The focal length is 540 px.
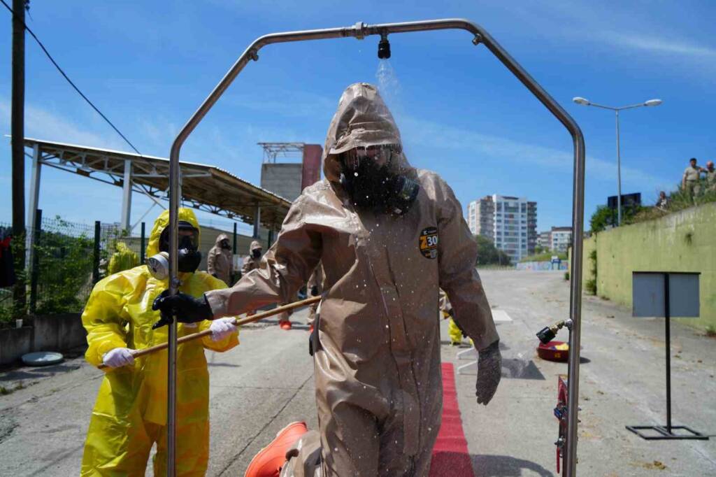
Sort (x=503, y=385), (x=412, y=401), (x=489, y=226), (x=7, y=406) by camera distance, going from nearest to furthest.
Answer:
(x=412, y=401), (x=489, y=226), (x=7, y=406), (x=503, y=385)

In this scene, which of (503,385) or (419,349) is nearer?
(419,349)

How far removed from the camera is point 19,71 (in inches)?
384

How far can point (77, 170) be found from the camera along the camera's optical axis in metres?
15.4

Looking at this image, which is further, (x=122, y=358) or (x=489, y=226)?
(x=489, y=226)

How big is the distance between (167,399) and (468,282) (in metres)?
1.57

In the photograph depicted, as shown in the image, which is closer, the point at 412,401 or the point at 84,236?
the point at 412,401

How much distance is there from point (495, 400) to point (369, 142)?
5052 mm

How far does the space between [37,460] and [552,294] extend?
22.2m

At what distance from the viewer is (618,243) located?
21281 millimetres

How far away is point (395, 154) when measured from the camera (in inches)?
94.3

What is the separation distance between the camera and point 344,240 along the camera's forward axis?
2357mm

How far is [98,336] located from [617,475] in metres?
4.00

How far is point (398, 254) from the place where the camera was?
7.58ft

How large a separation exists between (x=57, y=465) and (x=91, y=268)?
627 centimetres

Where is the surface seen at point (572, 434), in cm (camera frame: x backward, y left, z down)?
(-230, -91, 83)

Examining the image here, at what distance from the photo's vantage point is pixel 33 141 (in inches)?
572

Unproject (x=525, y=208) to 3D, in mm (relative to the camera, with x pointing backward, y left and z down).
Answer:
(-63812, -19694, -3577)

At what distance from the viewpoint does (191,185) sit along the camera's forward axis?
1633 cm

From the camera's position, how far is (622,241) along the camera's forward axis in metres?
20.8

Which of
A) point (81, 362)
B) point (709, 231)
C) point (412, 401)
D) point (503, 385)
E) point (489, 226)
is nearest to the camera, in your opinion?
point (412, 401)

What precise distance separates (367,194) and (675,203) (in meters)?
17.4

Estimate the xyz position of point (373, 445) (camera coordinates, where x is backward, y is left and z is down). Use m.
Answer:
(-2.22, -0.06, 0.84)
